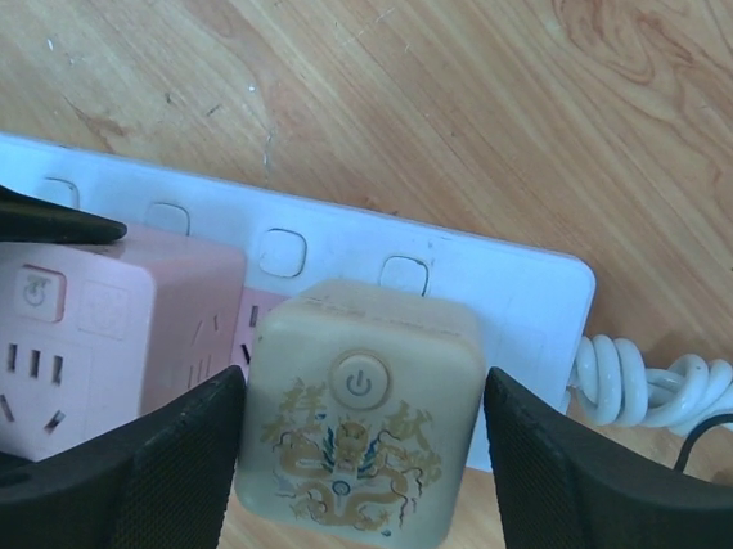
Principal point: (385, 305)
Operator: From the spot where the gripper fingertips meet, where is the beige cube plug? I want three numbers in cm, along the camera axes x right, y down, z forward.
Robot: (0.1, -0.2, -2.1)
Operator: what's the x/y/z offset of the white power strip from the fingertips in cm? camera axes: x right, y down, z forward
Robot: (-1.8, -4.1, 3.5)
